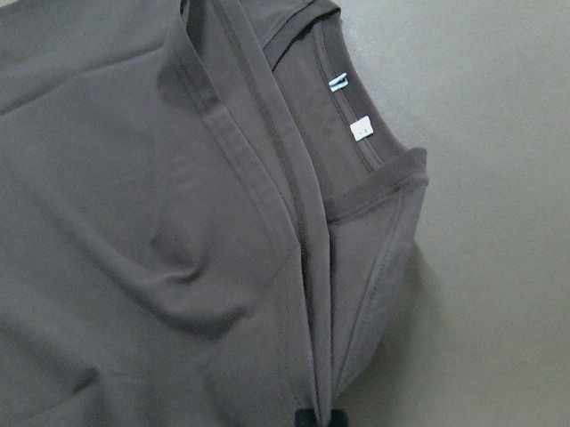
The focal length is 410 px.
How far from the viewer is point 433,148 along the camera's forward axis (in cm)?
27.7

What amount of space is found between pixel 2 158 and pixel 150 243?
15.8 centimetres

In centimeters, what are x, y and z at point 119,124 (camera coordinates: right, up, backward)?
(-13.2, 7.0, -32.8)

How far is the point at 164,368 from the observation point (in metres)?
0.267

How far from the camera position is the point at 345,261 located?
0.242m

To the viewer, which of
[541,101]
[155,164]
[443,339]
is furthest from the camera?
[155,164]

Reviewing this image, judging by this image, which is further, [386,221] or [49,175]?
[49,175]

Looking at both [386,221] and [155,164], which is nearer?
[386,221]

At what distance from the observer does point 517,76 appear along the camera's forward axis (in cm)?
27.8

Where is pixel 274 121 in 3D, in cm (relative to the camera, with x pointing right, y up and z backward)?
(-0.8, 6.5, -29.4)

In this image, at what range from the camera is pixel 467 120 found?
0.277 metres

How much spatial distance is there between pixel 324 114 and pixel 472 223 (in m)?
0.124

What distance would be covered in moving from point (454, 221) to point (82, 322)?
26.0 centimetres

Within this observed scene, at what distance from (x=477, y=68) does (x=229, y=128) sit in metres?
0.179

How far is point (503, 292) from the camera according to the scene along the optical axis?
9.62 inches

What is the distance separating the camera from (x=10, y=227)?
1.042 ft

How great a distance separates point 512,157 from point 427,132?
0.056 m

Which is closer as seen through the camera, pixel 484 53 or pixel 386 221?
pixel 386 221

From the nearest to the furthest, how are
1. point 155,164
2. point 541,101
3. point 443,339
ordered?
1. point 443,339
2. point 541,101
3. point 155,164

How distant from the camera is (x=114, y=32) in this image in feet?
1.174

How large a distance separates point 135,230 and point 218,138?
0.090 m

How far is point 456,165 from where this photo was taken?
0.270 meters

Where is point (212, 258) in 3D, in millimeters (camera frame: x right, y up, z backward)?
(-49, -31, -276)
